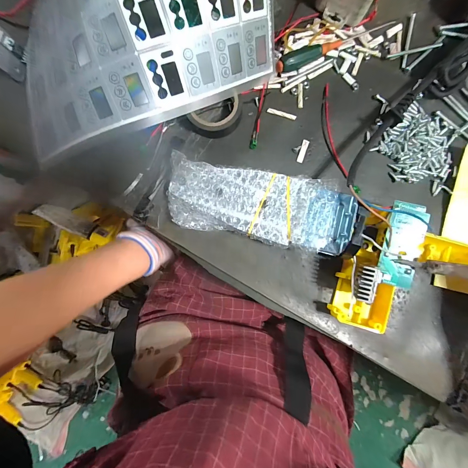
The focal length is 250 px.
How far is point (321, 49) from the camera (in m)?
0.265
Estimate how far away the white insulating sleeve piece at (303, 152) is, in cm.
26.7
